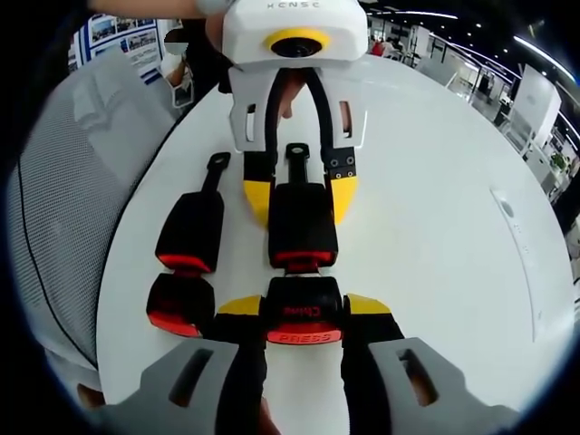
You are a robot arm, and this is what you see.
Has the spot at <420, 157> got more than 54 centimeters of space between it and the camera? No
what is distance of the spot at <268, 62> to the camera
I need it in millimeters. Close to 86 millimeters.
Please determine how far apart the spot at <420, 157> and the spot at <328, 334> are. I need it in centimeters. Best guess: 28.6 centimeters.
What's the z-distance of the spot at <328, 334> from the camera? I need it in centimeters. 10.4 centimeters from the camera.
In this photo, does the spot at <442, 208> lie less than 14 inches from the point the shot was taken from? Yes
